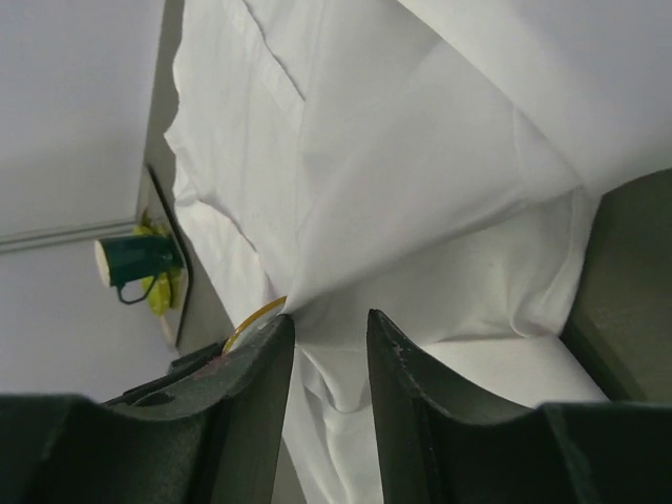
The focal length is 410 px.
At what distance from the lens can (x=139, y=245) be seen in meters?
0.706

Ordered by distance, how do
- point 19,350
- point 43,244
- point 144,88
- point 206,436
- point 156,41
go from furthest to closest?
point 43,244 → point 19,350 → point 144,88 → point 156,41 → point 206,436

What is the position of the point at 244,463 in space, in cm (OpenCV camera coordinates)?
(-1.8, 4.1, 8.0)

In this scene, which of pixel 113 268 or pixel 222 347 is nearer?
pixel 222 347

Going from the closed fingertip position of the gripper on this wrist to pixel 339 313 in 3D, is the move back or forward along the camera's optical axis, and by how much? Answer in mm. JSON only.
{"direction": "forward", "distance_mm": 21}

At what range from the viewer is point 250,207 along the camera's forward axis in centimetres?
42.3

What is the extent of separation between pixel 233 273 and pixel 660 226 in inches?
16.97

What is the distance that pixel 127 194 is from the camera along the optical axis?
91.3 cm

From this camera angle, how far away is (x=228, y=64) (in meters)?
0.399

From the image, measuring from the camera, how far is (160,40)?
1.866 ft

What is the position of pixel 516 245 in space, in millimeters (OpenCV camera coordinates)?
(84, -5, 190)

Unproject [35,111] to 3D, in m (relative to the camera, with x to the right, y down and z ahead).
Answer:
(-0.460, -0.220, 0.621)

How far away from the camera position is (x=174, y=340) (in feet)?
2.856

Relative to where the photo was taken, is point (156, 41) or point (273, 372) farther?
point (156, 41)

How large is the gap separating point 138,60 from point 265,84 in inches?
15.05

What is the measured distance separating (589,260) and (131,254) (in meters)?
0.687

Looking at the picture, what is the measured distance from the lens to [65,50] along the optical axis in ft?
1.816

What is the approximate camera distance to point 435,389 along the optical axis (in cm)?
7.7

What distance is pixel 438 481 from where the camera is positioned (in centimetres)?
6.2

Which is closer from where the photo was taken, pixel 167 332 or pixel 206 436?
pixel 206 436

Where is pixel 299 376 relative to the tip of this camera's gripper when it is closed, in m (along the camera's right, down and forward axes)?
(-0.029, 0.091, 0.229)

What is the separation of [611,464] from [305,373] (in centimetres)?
35.8

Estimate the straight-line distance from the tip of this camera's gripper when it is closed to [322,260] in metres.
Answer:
0.020

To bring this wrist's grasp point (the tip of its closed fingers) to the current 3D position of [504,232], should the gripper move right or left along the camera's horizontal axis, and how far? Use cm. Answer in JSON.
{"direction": "right", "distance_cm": 8.2}

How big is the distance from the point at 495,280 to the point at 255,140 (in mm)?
267

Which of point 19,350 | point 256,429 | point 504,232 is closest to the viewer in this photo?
point 256,429

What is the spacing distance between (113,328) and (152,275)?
28.0cm
